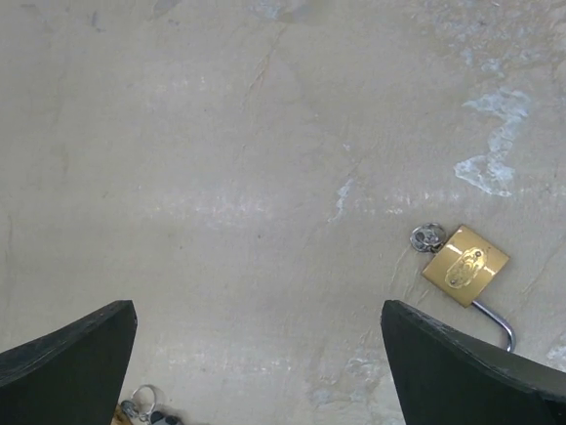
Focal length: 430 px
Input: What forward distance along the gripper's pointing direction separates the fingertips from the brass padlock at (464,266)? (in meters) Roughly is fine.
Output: 0.07
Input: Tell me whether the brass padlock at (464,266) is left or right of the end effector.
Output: right
